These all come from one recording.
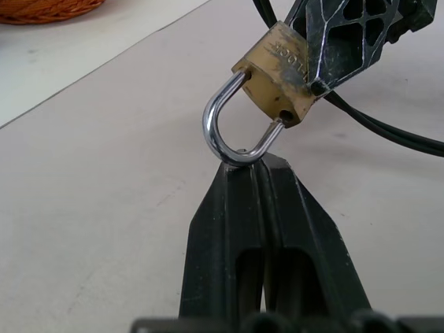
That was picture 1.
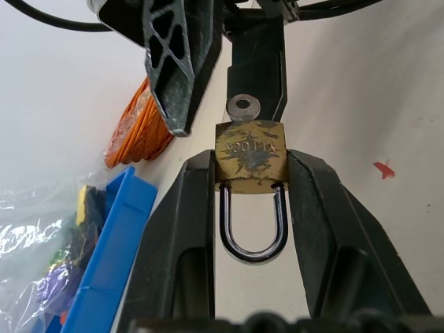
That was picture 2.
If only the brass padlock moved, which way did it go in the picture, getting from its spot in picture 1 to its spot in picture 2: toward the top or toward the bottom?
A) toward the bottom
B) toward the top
A)

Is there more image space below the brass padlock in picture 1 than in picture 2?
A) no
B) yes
B)

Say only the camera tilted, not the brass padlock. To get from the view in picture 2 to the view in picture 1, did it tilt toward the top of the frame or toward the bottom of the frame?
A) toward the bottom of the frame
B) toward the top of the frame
A)

